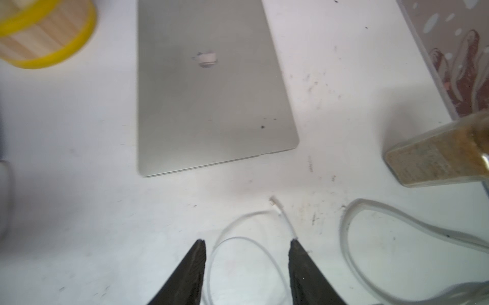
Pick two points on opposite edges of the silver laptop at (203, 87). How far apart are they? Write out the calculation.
Actual size ≈ 21.7 cm
Edge pixels: (137, 88), (285, 87)
Size in the image = √((285 − 137)² + (88 − 87)²) = 148 px
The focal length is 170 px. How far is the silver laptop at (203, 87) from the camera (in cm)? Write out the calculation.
Distance from the camera = focal length × actual size / size in the image = 170 × 21.7 / 148 = 24.9 cm
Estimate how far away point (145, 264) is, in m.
0.199
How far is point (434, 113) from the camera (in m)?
0.254
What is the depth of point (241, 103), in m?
0.244
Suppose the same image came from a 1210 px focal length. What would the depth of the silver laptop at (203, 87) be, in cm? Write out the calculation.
Distance from the camera = focal length × actual size / size in the image = 1210 × 21.7 / 148 = 177.4 cm
